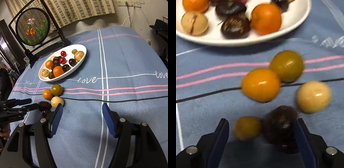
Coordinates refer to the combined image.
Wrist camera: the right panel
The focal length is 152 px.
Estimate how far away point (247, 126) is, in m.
0.144
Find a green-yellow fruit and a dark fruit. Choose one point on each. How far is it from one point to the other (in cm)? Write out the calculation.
Green-yellow fruit: at (287, 66), depth ~ 16.7 cm
Dark fruit: at (281, 124), depth ~ 13.0 cm
Gap in the image plane ~ 5.7 cm
Depth gap = 16.7 - 13.0 = 3.7 cm
Total distance = sqrt(gap in the image plane**2 + depth gap**2) = sqrt(5.7**2 + 3.7**2) = 6.8 cm
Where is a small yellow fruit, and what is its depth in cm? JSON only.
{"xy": [247, 127], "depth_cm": 14.3}
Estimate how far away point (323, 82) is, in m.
0.193
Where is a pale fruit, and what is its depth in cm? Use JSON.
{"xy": [314, 97], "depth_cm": 15.3}
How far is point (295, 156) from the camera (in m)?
0.150
